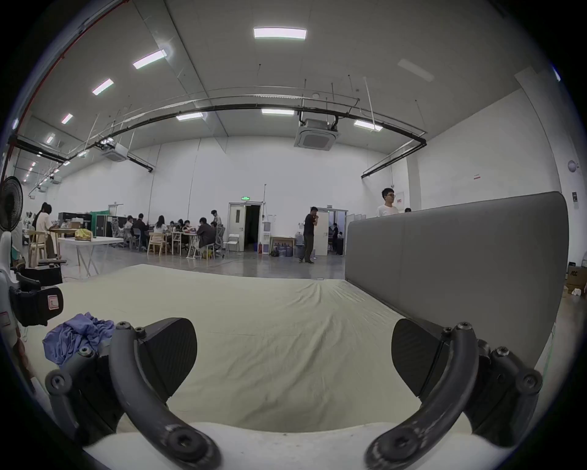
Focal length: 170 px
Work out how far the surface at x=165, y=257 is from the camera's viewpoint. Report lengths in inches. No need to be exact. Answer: Close to 165 in.
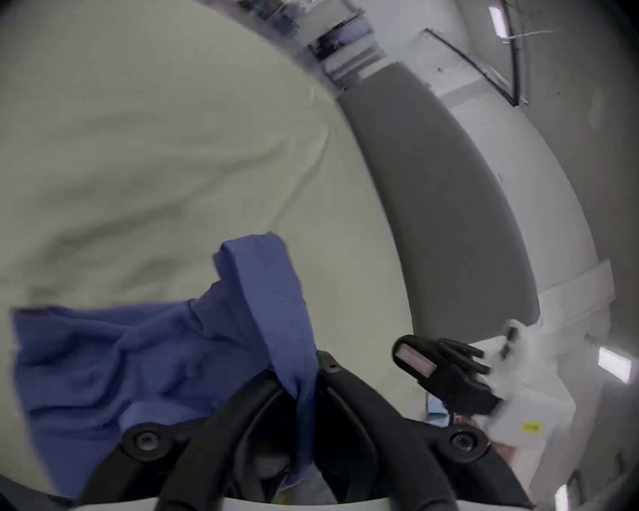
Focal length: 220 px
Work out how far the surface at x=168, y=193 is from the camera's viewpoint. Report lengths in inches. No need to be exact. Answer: Close to 8 in.
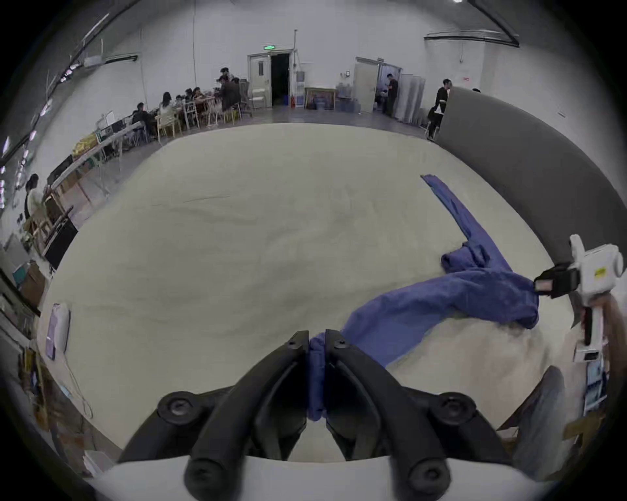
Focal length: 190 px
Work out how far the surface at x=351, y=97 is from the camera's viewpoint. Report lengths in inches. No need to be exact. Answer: Close to 185 in.
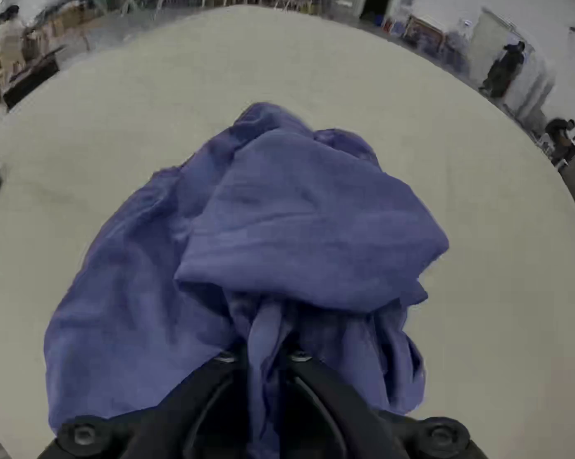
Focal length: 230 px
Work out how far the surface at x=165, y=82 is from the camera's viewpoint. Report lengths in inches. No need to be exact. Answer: Close to 11 in.
